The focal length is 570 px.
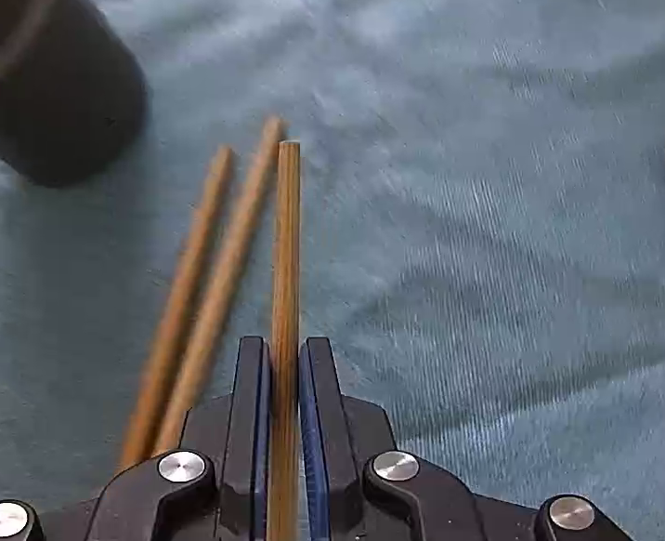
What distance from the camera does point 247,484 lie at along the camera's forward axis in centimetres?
8.1

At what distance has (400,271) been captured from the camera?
188 mm

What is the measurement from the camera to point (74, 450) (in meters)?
0.190

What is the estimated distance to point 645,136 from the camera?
183 mm

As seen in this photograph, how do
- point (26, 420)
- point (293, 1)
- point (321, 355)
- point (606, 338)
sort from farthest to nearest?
point (293, 1) → point (26, 420) → point (606, 338) → point (321, 355)

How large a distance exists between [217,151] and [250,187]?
0.076 feet

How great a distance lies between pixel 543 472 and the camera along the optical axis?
15.9 centimetres

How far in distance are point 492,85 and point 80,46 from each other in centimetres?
15.6

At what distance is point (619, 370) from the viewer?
16.3cm

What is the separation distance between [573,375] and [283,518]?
0.098 m

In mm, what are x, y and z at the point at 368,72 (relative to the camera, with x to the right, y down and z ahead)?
(15, -77, 214)

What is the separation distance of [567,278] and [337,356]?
0.259ft

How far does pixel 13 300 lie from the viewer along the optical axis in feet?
0.708

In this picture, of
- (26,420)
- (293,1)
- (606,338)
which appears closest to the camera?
(606,338)

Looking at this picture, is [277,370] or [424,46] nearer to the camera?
[277,370]

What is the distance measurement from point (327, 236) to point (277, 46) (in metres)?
0.090

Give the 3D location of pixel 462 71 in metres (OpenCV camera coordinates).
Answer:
(0.051, -0.075, 0.206)

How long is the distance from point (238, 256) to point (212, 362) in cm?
3.8

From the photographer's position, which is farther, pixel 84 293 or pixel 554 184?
pixel 84 293

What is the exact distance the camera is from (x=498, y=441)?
0.165 m

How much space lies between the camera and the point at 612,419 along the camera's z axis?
0.521 feet

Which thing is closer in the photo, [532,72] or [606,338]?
[606,338]

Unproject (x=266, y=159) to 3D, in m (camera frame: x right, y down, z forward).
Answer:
(-0.025, -0.041, 0.209)
